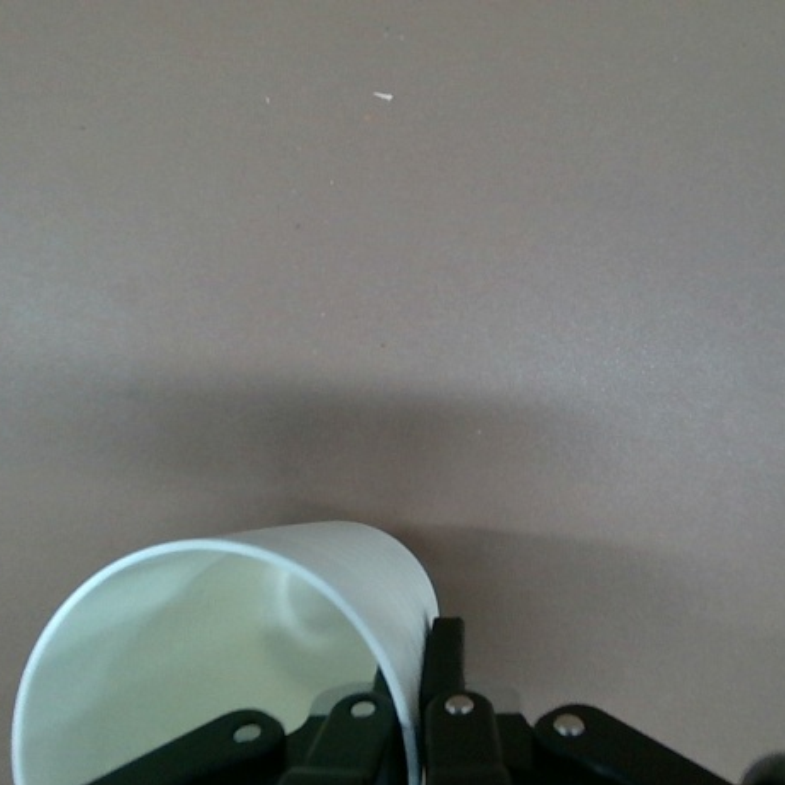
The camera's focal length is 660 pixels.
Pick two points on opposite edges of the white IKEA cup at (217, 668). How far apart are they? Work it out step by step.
True size ≈ 7.6 cm
Edges: (26, 668), (419, 668)
Size in pixels = 419 - 26 = 393 px
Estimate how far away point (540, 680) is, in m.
0.21
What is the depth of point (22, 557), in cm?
21.7
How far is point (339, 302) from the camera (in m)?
0.21
